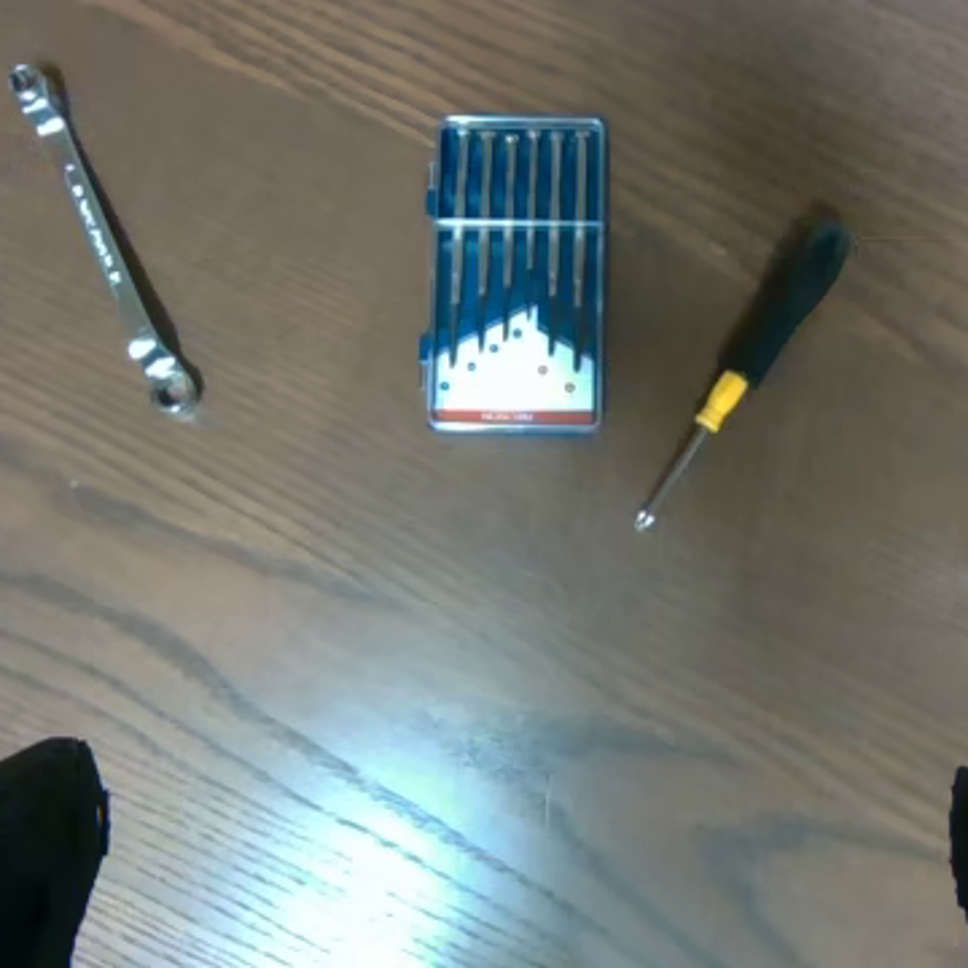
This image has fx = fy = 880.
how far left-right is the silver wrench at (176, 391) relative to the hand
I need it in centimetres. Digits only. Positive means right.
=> -14.8
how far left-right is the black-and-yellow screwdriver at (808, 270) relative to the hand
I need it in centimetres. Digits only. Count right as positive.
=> 11.7
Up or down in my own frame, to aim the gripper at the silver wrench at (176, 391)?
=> down
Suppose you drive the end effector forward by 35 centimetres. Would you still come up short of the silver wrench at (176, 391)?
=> No
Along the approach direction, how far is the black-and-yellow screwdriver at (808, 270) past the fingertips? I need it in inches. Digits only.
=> 11.7
